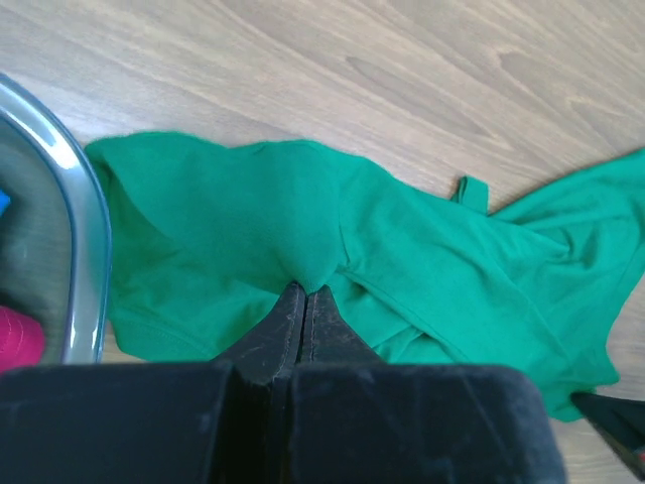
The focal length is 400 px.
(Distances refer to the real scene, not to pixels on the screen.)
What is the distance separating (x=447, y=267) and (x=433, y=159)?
0.09 m

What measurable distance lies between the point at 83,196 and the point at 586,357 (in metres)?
0.48

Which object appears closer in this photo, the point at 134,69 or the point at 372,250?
the point at 134,69

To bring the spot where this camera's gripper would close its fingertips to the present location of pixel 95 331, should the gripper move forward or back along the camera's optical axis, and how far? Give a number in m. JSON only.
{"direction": "forward", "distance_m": 0.023}

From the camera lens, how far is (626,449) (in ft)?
1.19

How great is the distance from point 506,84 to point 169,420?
409 mm

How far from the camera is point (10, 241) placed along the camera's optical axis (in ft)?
0.71

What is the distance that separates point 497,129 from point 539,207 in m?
0.09

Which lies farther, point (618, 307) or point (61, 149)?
point (618, 307)

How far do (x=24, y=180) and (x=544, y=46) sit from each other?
440 millimetres

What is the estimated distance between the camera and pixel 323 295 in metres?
0.13

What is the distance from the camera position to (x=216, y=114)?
257mm

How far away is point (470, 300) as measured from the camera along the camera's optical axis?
0.33m

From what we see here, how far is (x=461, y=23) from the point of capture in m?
0.33

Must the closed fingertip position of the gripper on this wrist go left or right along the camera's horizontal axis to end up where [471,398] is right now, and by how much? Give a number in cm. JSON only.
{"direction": "right", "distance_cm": 1.8}

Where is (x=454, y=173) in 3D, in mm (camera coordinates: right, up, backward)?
(113, 65, -344)

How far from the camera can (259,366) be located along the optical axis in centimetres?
7.4

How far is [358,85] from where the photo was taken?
298 mm

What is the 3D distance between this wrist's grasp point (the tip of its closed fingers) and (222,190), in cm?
10.4

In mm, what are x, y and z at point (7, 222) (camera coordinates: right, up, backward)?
(-176, 14, -216)

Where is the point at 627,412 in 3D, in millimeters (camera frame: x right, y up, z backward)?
(294, -161, -380)

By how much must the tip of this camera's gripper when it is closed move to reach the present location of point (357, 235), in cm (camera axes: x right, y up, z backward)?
(2.9, 2.5, -13.6)

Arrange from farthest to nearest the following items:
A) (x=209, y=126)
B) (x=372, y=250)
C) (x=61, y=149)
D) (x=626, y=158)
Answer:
1. (x=626, y=158)
2. (x=372, y=250)
3. (x=209, y=126)
4. (x=61, y=149)

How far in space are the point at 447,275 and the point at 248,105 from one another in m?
0.20

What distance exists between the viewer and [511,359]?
36.8 centimetres

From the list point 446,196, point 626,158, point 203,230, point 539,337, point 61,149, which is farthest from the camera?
point 626,158

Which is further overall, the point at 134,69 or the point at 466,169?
the point at 466,169
